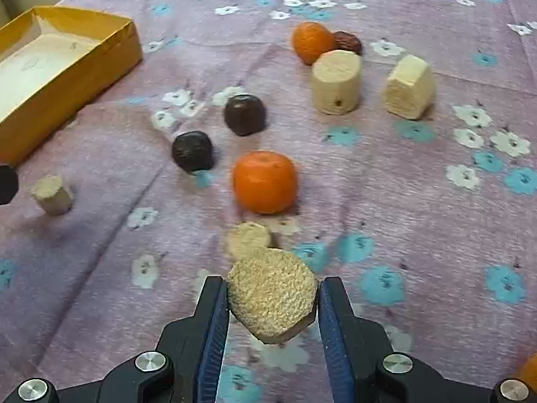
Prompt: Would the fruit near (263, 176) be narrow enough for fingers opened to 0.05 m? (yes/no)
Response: Yes.

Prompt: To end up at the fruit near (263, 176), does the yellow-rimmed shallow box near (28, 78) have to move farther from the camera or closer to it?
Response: closer

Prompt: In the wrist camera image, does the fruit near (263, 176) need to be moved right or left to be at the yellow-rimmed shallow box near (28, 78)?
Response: left

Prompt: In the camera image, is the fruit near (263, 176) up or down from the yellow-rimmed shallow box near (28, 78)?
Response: down

